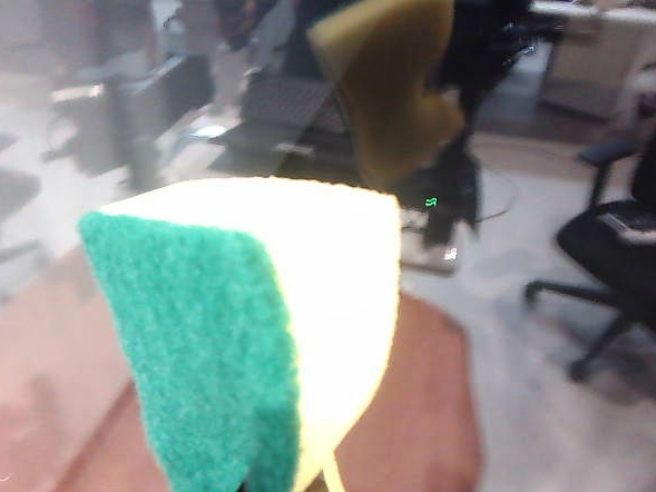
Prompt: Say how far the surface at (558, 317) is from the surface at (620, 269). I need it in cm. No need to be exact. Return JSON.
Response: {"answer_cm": 50}

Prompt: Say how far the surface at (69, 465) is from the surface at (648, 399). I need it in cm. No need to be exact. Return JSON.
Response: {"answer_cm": 175}

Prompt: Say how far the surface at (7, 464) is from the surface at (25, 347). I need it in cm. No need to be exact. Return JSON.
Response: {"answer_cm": 20}

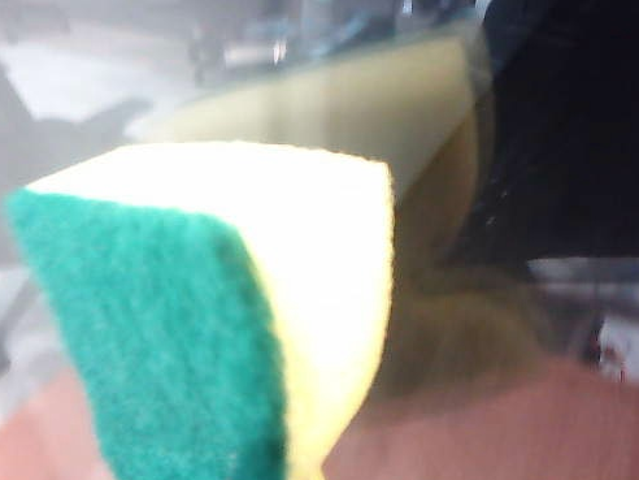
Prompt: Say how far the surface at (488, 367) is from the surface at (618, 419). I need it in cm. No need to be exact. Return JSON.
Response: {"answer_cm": 14}

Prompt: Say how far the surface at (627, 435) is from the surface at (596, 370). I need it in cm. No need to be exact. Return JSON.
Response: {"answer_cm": 9}

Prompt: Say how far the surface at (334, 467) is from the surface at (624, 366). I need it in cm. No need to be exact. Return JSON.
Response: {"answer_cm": 38}

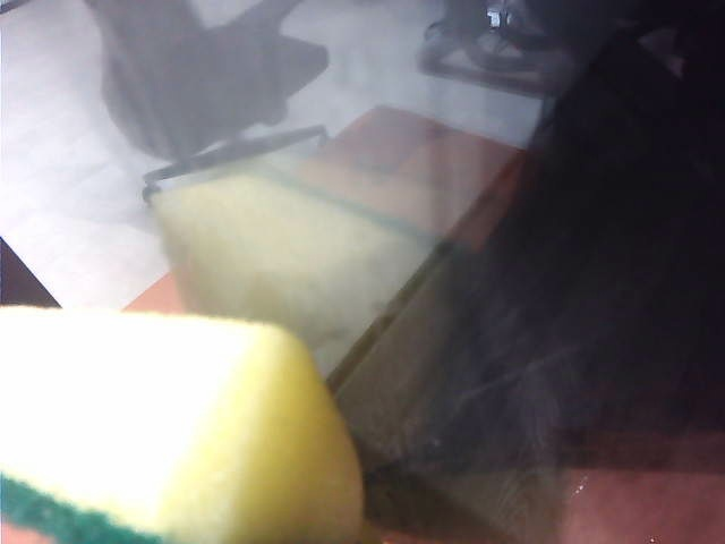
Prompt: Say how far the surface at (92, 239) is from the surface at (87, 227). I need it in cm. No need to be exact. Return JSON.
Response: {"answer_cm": 2}

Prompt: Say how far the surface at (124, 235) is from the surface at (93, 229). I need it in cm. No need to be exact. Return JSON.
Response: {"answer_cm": 4}

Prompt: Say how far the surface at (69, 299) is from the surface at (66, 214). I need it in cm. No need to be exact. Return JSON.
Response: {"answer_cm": 13}

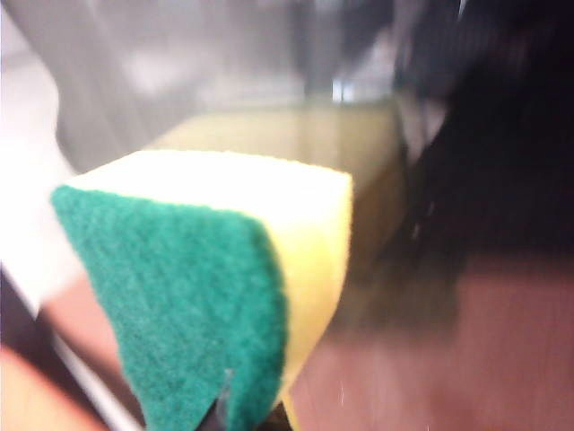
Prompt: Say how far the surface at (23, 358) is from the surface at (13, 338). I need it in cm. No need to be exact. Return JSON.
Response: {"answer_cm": 4}

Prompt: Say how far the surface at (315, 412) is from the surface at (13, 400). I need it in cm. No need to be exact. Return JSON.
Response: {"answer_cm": 32}

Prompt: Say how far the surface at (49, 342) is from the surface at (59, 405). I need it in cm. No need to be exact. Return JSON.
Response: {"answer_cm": 9}

